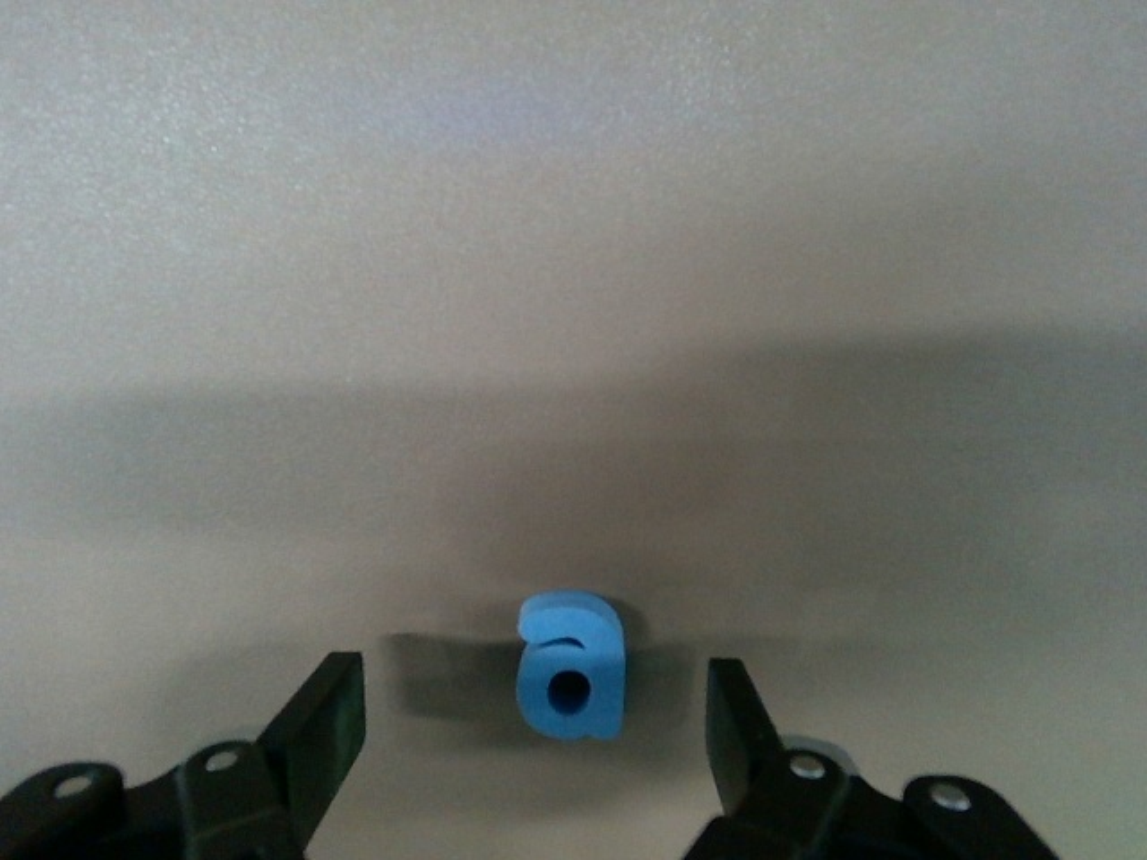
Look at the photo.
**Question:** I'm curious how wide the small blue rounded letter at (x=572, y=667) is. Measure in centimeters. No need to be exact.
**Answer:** 2 cm

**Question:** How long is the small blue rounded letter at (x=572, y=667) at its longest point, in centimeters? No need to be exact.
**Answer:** 3 cm

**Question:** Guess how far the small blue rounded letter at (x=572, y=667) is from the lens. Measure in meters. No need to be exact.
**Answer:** 0.15 m

